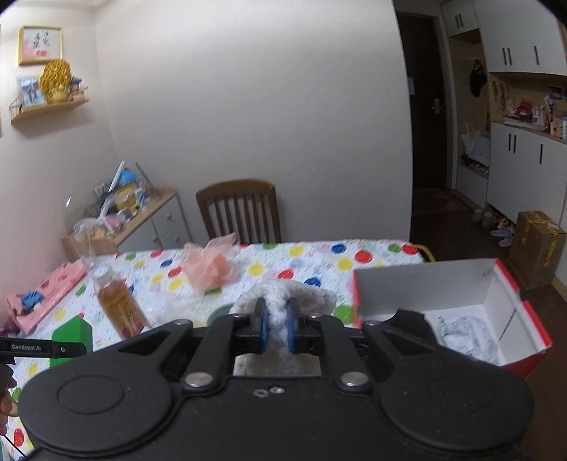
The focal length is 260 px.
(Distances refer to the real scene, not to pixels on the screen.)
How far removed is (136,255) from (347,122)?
1070 mm

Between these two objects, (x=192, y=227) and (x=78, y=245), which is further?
(x=192, y=227)

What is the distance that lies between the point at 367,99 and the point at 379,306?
1.038m

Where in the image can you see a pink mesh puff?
(211, 265)

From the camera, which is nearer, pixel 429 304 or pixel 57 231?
pixel 429 304

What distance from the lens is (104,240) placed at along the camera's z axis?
846 millimetres

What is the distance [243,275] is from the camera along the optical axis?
0.629 metres

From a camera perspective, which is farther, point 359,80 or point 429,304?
point 359,80

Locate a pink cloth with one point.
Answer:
(46,288)

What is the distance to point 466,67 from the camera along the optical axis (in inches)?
71.76

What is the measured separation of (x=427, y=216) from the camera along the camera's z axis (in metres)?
2.249

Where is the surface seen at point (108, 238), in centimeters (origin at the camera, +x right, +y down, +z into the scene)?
(-64.0, -1.2, 85.3)

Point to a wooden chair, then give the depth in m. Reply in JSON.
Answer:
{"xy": [239, 210], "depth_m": 1.389}

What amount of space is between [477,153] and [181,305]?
2935mm

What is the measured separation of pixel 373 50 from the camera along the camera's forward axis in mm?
941

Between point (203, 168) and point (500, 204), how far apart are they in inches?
94.68

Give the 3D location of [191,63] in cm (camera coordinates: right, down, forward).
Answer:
(-42.7, -88.2, 103.8)

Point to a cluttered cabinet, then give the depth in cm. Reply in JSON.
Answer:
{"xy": [131, 212], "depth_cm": 110.8}

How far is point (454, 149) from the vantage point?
2334 millimetres

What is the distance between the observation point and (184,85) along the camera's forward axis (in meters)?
1.097

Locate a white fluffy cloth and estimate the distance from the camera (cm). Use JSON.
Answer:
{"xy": [283, 296], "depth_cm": 13.9}

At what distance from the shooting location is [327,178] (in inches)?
50.45
